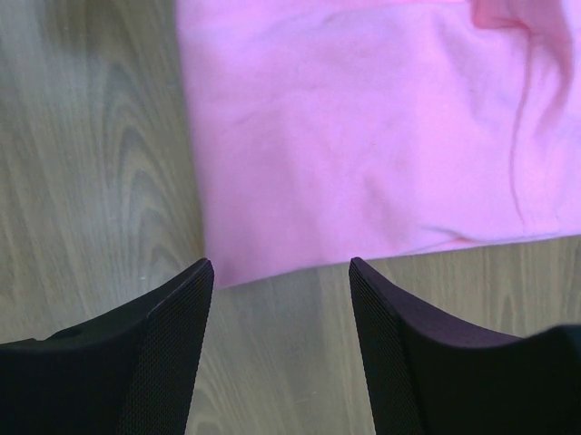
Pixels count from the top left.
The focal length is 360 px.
Tell me the along-axis distance from the gripper's tips to the pink fabric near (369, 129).
(A) 33.8 cm
(B) 8.1 cm
(C) 69.1 cm
(D) 16.5 cm
B
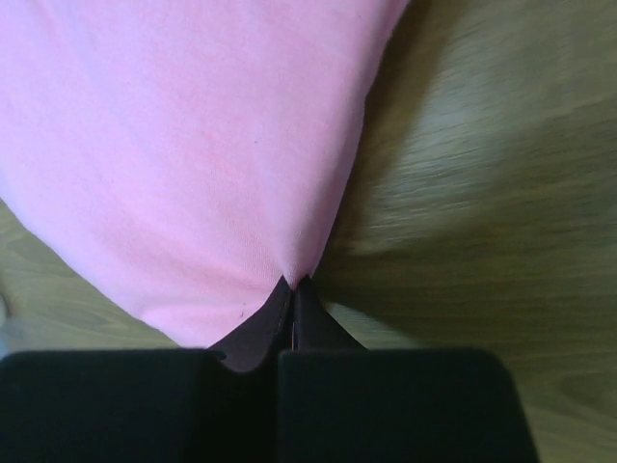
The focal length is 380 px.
Tell me the along-axis distance from the gripper's tips to the pink fabric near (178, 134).
(A) 9.5 cm
(B) 4.9 cm
(C) 2.5 cm
(D) 1.3 cm
B
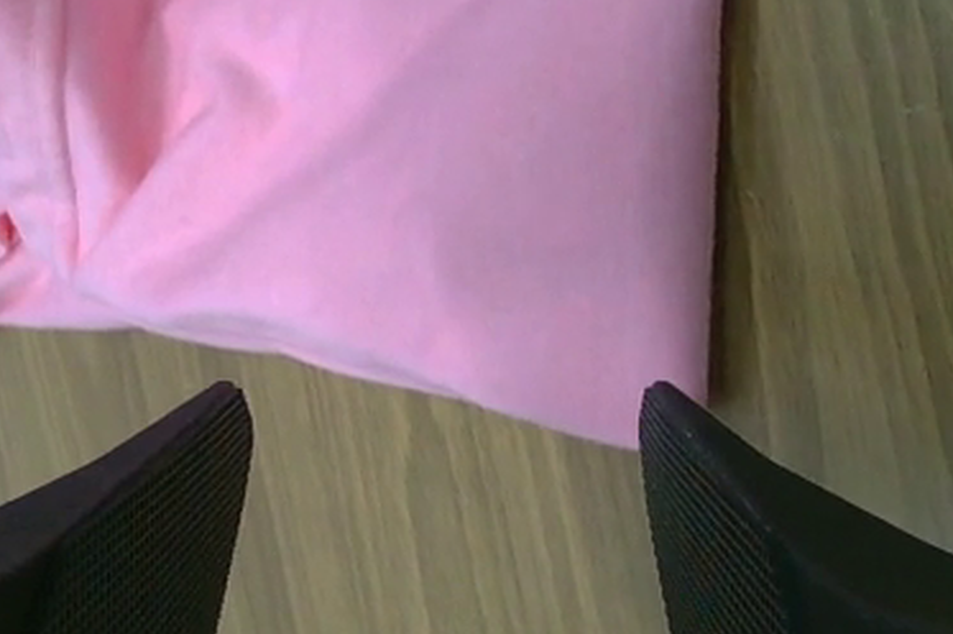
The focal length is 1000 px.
Tell me the along-axis distance from the gripper's tips to the pink fabric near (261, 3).
(A) 11.2 cm
(B) 4.3 cm
(C) 18.2 cm
(D) 6.9 cm
A
